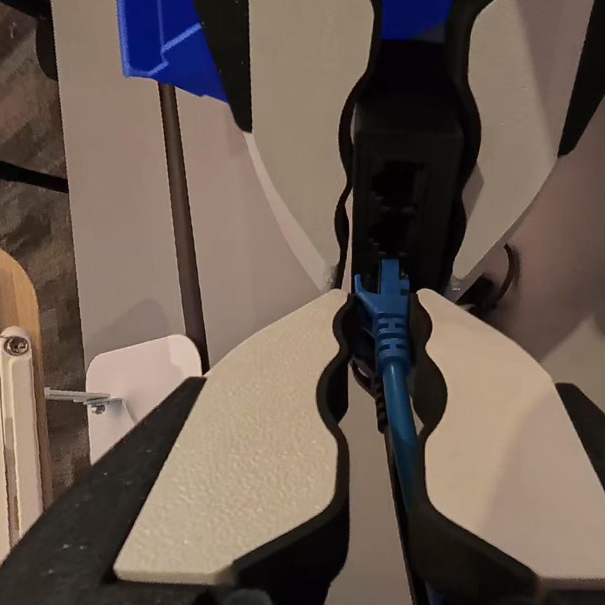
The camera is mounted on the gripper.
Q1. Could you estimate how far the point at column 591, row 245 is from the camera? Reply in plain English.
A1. About 249 millimeters.

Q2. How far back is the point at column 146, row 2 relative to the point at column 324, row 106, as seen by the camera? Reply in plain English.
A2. The point at column 146, row 2 sits 242 millimeters further back.

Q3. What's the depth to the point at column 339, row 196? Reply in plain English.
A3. Approximately 133 millimeters.

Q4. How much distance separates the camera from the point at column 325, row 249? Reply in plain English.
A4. It's 142 millimeters away.

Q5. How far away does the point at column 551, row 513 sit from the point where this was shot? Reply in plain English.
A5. The depth is 65 millimeters.

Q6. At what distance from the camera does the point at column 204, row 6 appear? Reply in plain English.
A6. It's 114 millimeters away.

